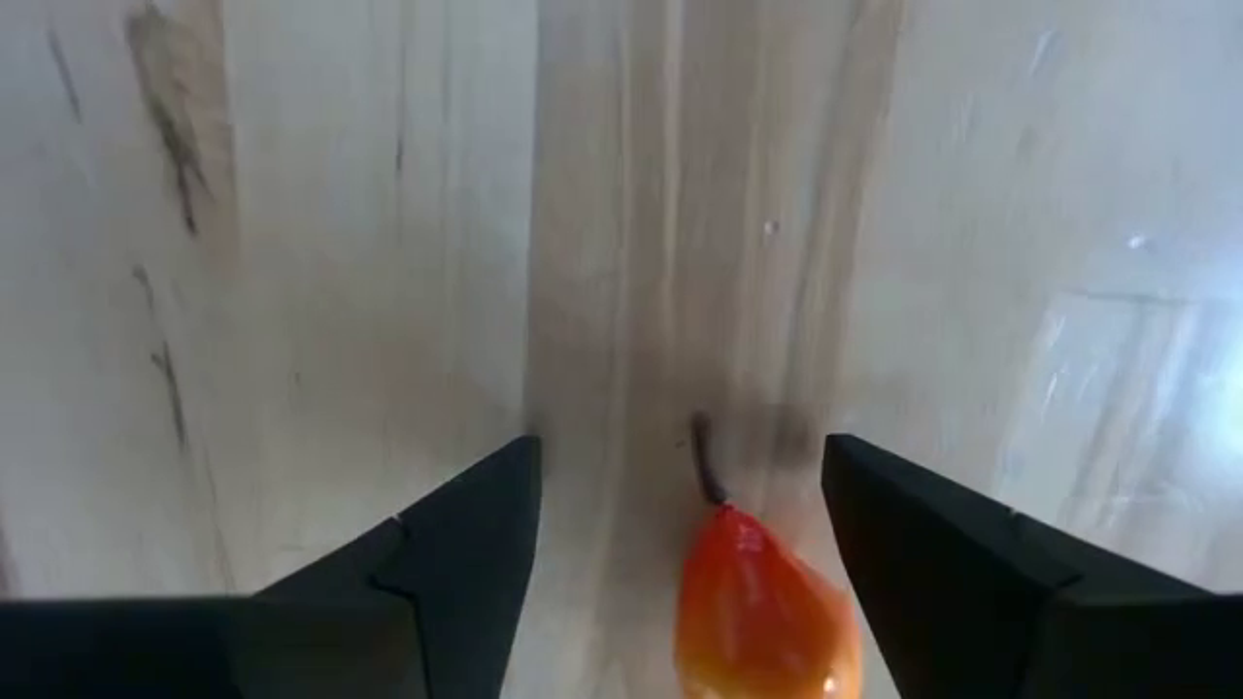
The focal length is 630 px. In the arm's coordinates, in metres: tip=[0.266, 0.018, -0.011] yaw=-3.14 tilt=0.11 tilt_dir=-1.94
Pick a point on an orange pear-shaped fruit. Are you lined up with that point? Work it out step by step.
Orange pear-shaped fruit: at (764, 612)
Spot straight below the gripper: (693, 450)
Offset right in the image: about 0.009 m
Offset up in the image: about -0.019 m
Image right, in the arm's axes = (cos(yaw), sin(yaw)) = (cos(-3.14), sin(-3.14)) = (-1.000, -0.002)
Image up, in the arm's axes = (-sin(yaw), cos(yaw)) = (0.002, -1.000)
Move = offset right * image right + offset up * image up = 0.009 * (-1.000, -0.002) + (-0.019) * (0.002, -1.000) = (-0.009, 0.019) m
Target = tip + move = (0.266, 0.018) + (-0.009, 0.019) = (0.257, 0.037) m
Length of the move = sqrt((-0.009)^2 + 0.019^2) = 0.021 m
Lined up (within 0.02 m)? 0.021 >= 0.02, so no
